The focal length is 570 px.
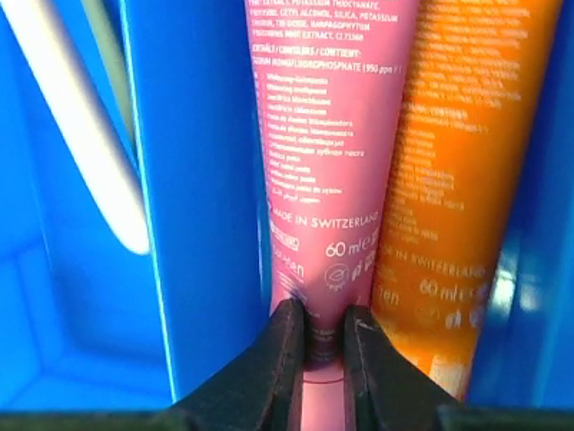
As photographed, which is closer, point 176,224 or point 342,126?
point 342,126

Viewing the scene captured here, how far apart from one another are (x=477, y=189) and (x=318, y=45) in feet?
0.159

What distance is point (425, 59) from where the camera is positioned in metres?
0.121

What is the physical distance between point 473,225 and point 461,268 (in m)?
0.011

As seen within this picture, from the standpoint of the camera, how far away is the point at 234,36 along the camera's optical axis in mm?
146

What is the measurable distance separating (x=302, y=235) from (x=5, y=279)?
0.379ft

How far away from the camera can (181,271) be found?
0.146 metres

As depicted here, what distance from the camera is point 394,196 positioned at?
13.2 cm

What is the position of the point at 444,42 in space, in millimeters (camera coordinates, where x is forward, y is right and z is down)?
(118, 33, -37)

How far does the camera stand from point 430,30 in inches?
4.66

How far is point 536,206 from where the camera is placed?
0.446 feet

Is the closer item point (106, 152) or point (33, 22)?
point (33, 22)

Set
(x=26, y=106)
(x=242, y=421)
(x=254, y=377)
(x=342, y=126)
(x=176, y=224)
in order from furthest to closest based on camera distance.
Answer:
(x=26, y=106) → (x=176, y=224) → (x=342, y=126) → (x=254, y=377) → (x=242, y=421)

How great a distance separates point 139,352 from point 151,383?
0.045 ft

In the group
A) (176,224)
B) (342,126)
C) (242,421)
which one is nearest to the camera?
(242,421)

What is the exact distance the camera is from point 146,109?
0.413 ft

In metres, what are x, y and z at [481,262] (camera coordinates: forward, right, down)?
(0.132, 0.047, 0.011)

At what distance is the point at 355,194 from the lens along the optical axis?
125mm

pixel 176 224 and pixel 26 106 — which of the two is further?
pixel 26 106

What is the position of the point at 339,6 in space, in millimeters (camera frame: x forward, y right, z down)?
(110, 10, -40)

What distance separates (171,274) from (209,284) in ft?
0.053

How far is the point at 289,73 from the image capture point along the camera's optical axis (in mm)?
117

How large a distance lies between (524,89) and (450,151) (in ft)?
0.067
